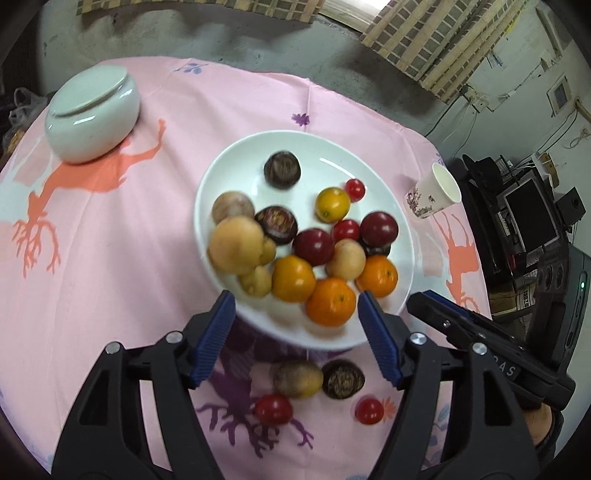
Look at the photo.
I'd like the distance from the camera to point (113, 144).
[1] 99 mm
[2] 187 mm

2

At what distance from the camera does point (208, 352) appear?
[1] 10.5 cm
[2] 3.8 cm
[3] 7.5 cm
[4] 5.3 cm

3

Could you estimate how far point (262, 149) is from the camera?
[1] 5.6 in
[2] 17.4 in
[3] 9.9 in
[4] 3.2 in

3

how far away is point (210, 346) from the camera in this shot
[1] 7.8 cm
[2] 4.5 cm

1

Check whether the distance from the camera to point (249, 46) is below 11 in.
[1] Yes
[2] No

2

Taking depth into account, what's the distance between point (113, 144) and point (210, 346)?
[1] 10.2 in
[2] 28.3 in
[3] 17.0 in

1

